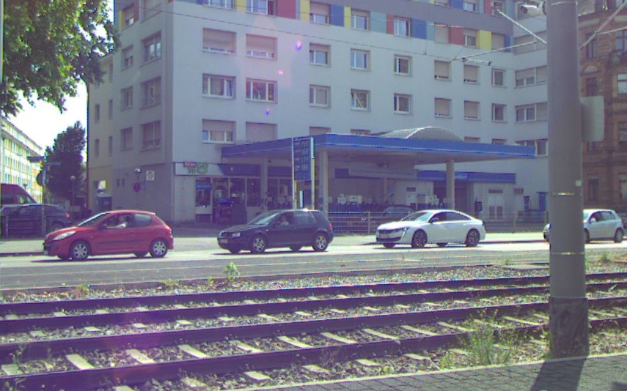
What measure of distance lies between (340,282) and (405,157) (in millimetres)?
41839

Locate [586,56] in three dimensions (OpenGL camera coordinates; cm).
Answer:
(2084, 1035, -5842)

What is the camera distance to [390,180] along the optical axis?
5480 cm

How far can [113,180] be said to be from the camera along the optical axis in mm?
51639

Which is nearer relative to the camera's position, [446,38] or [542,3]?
[542,3]

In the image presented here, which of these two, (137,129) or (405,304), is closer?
(405,304)

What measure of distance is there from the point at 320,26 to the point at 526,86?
65.2 feet

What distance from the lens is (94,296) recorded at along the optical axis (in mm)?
10657

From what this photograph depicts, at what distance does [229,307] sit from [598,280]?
8370 mm

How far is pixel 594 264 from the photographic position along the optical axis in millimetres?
19450

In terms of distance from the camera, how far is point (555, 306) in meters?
7.53

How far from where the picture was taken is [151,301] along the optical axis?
36.3ft

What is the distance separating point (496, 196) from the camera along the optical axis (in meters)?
61.8

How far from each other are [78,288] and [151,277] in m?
1.53

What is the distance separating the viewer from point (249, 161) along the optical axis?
47249mm

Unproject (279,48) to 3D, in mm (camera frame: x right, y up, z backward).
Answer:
(-2392, 9549, -48704)

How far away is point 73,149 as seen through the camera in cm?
6358

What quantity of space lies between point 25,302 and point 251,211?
37555mm

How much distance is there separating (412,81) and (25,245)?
37826mm

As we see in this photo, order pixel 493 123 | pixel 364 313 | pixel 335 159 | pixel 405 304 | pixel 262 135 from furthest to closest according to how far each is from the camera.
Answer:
1. pixel 493 123
2. pixel 335 159
3. pixel 262 135
4. pixel 405 304
5. pixel 364 313

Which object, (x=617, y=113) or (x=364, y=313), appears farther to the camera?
(x=617, y=113)

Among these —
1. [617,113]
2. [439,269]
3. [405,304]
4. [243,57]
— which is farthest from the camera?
[617,113]

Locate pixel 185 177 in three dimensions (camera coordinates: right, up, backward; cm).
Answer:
(-808, 110, -4472)
